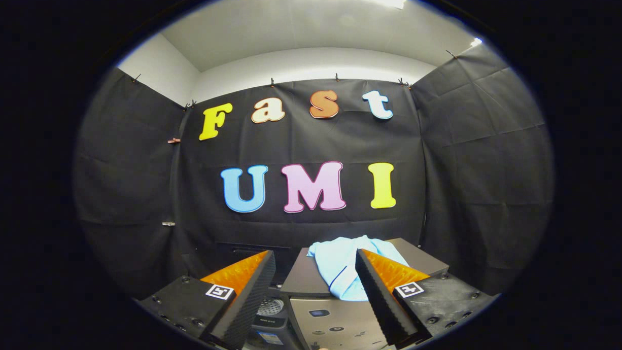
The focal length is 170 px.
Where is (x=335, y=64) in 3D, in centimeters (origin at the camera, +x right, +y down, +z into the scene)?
(20.6, -117.5, 118.7)

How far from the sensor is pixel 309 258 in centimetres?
45.9

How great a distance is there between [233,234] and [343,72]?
5.394 feet

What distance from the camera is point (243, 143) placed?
40.52 inches

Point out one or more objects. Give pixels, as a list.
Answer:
- washing machine [338, 322]
- pale ceiling [312, 34]

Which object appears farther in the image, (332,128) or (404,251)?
(332,128)

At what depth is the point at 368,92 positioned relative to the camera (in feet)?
3.42

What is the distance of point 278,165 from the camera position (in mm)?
979

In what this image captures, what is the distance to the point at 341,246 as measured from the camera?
0.47 metres

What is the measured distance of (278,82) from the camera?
3.804 feet

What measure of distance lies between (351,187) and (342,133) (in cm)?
38.8

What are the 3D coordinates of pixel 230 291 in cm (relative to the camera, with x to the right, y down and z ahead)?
(-4.5, 7.2, 6.0)

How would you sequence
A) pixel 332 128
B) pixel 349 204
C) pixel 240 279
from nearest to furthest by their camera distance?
1. pixel 240 279
2. pixel 349 204
3. pixel 332 128

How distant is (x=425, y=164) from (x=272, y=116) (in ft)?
3.56

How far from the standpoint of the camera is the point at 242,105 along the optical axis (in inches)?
43.32

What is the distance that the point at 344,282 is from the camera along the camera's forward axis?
0.28 meters

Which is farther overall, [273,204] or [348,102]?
[348,102]

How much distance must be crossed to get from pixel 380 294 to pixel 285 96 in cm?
127.7
